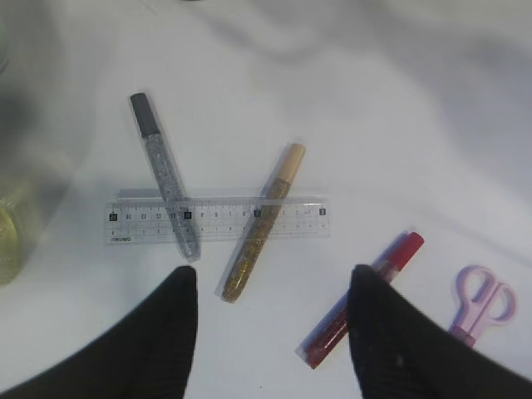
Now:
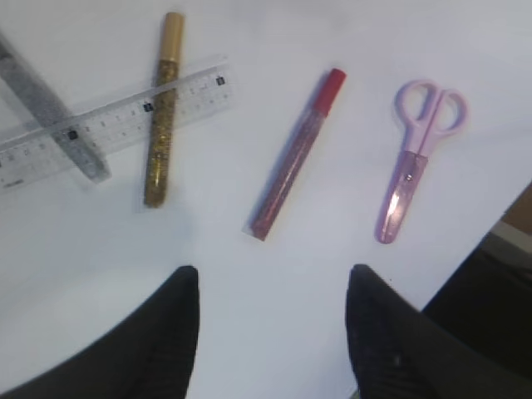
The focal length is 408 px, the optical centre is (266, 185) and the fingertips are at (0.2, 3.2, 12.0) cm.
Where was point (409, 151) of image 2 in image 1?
[461, 328]
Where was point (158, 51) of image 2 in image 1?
[276, 170]
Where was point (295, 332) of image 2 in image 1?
out of view
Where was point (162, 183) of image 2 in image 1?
[243, 282]
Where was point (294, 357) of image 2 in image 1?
out of view
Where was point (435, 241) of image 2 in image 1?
out of view
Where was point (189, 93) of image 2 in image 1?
[294, 213]
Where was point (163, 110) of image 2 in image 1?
[267, 220]
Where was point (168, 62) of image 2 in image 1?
[283, 182]
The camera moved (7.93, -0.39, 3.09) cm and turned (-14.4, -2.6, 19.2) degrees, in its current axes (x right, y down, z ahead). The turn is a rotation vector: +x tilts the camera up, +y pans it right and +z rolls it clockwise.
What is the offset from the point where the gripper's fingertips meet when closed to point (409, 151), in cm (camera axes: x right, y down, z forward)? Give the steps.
In image 1: (461, 328)
Lens distortion: small
Corrected for the turn = (461, 328) rotated by (14.4, 2.6, -19.2) degrees = (496, 151)
Parallax in x = 496 − 409 = 87 px
Pixels from centre = 496 − 266 = 230 px
Depth = (focal length × move right − pixels from centre × move ahead) ÷ parallax = (408 × 7.93 − 230 × 3.09) ÷ 87 = (3235.44 − 710.7) ÷ 87 = 2524.74 ÷ 87 = 29.0 cm
Right of the camera = (x − centre x) × depth ÷ focal length = (409 − 266) × 29.0 ÷ 408 = 10.2 cm
Down from the camera = (y − centre y) × depth ÷ focal length = (151 − 185) × 29.0 ÷ 408 = -2.4 cm
From the fingertips = (right, down, depth) − fingertips = (10.2, -2.4, 29.0) − (0.2, 3.2, 12.0) = (10.0, -5.6, 17.0) cm
Between the fingers? no
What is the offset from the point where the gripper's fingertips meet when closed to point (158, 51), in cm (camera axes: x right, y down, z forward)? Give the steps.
In image 1: (276, 170)
Lens distortion: small
Corrected for the turn = (276, 170) rotated by (14.4, 2.6, -19.2) degrees = (272, 60)
Parallax in x = 272 − 158 = 114 px
Pixels from centre = 272 − 266 = 6 px
Depth = (focal length × move right − pixels from centre × move ahead) ÷ parallax = (408 × 7.93 − 6 × 3.09) ÷ 114 = (3235.44 − 18.54) ÷ 114 = 3216.9 ÷ 114 = 28.2 cm
Right of the camera = (x − centre x) × depth ÷ focal length = (158 − 266) × 28.2 ÷ 408 = -7.5 cm
Down from the camera = (y − centre y) × depth ÷ focal length = (51 − 185) × 28.2 ÷ 408 = -9.3 cm
From the fingertips = (right, down, depth) − fingertips = (-7.5, -9.3, 28.2) − (0.2, 3.2, 12.0) = (-7.7, -12.5, 16.2) cm
Between the fingers? no
